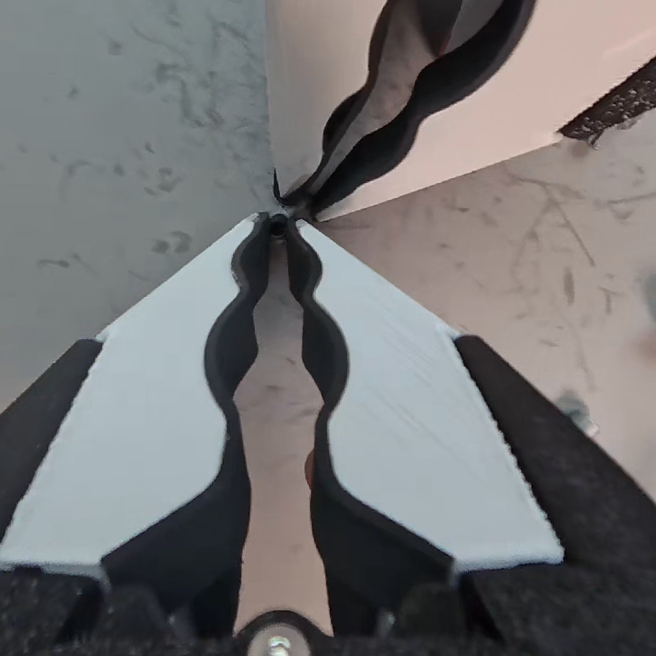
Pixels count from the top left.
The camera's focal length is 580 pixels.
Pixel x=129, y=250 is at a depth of 0.16 metres.
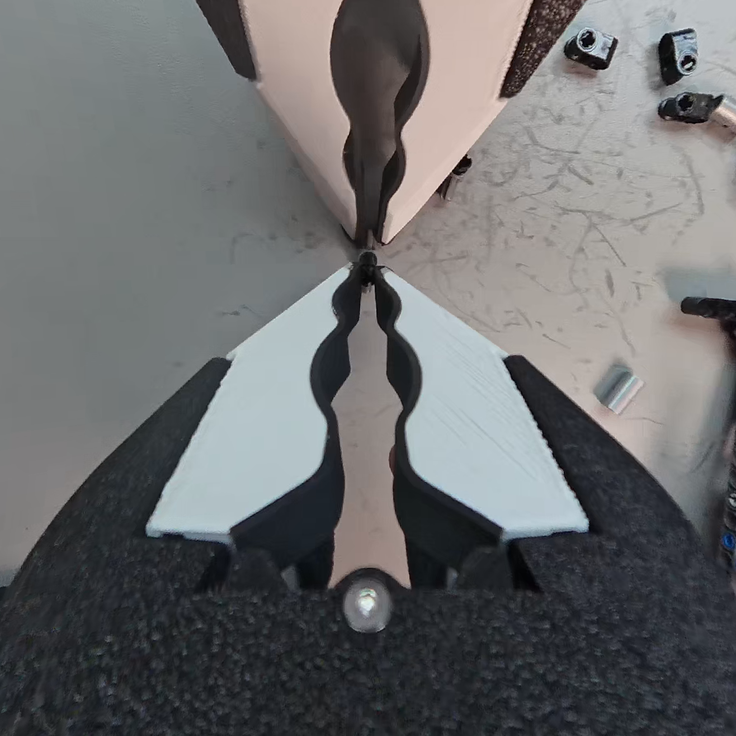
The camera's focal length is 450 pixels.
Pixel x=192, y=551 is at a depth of 0.06 metres.
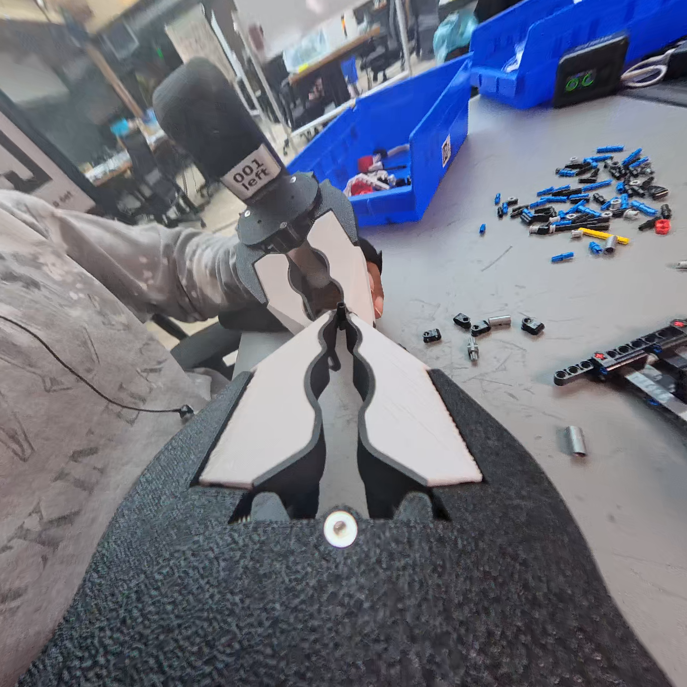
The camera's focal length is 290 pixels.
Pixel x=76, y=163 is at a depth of 3.86 metres.
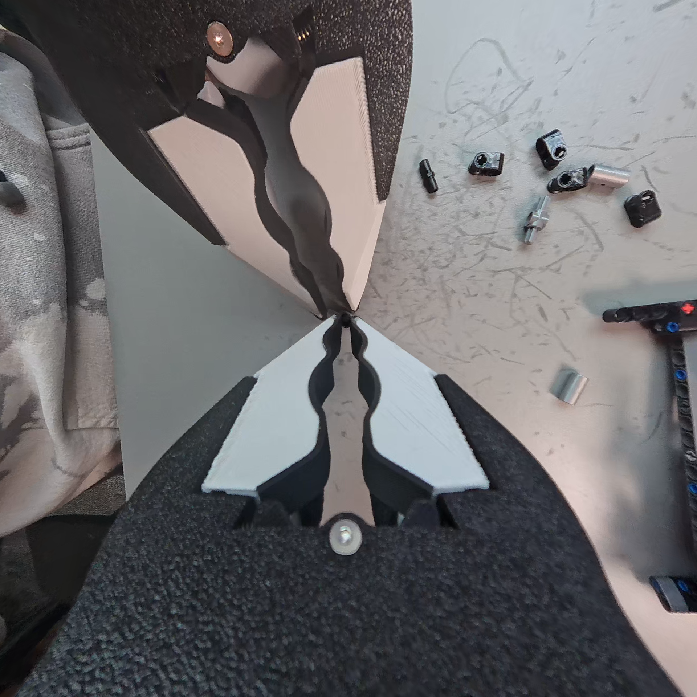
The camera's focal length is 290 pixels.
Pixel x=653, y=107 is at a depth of 0.14 metres.
